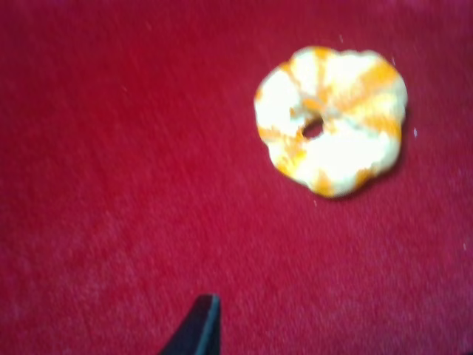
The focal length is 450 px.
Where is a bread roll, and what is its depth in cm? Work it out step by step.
Location: (331, 119)
Edge pixels: (255, 116), (401, 128)
Size in the image = √((401 − 255)² + (128 − 116)²) = 146 px
Actual size ≈ 10.4 cm
Depth = focal length × actual size ÷ size in the image = 450 × 10.4 ÷ 146 = 32.1 cm
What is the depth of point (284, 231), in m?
0.328
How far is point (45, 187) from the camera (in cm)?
33.6
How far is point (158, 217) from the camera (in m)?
0.331
